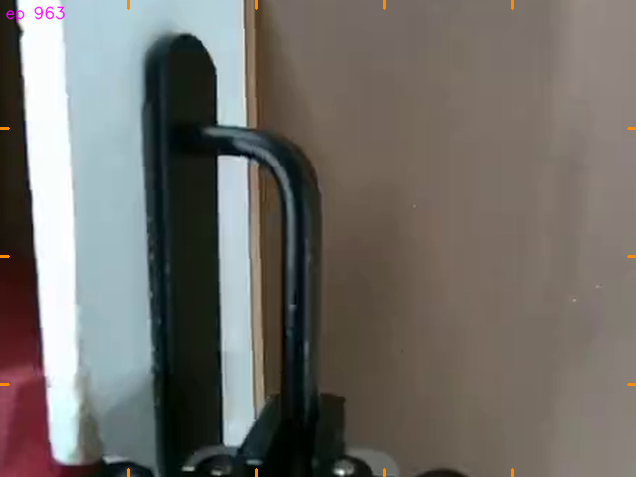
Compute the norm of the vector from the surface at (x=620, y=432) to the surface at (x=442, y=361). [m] 0.094 meters
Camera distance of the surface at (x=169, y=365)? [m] 0.136 meters
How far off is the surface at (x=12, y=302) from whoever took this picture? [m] 0.155 meters
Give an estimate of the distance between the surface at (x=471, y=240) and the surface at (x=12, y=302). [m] 0.202 meters
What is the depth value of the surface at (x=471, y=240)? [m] 0.276 meters
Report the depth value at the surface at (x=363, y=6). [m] 0.273 meters
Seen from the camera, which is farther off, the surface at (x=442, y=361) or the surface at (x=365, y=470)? the surface at (x=442, y=361)
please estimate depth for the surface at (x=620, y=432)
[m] 0.270 meters
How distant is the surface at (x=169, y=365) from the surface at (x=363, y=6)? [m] 0.208 meters
